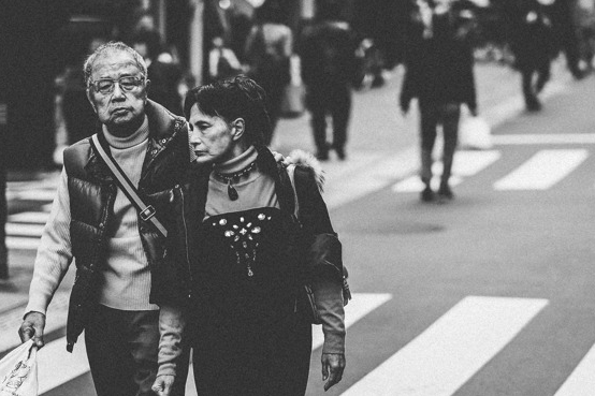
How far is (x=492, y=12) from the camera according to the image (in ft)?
114

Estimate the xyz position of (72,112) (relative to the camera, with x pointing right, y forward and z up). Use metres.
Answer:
(-2.08, 15.42, 0.80)

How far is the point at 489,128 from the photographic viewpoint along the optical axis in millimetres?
22315

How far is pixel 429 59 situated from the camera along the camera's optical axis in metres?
15.7

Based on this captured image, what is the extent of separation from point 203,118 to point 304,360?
0.84 meters

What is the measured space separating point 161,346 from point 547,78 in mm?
20717

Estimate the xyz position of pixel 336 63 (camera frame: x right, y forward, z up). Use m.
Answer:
(0.44, 18.38, 1.49)

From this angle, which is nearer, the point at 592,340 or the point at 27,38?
the point at 592,340

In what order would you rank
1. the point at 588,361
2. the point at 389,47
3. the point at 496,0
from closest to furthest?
the point at 588,361 → the point at 389,47 → the point at 496,0

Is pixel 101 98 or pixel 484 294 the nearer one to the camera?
pixel 101 98

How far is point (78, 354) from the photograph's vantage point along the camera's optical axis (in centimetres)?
963

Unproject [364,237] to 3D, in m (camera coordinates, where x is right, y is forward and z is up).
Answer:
(0.57, 13.99, -0.34)

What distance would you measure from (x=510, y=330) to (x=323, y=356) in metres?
5.01

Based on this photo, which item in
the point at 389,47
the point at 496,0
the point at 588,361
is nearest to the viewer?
the point at 588,361

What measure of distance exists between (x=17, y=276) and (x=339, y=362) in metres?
7.09

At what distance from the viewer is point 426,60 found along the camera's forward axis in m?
15.7

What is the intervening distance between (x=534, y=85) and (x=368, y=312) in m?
16.2

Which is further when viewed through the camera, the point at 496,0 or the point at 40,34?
the point at 496,0

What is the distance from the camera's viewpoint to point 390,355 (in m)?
9.48

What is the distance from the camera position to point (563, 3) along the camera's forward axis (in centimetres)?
2761

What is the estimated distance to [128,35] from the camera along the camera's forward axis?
58.6 ft

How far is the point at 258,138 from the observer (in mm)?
5323

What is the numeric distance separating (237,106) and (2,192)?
22.3 feet
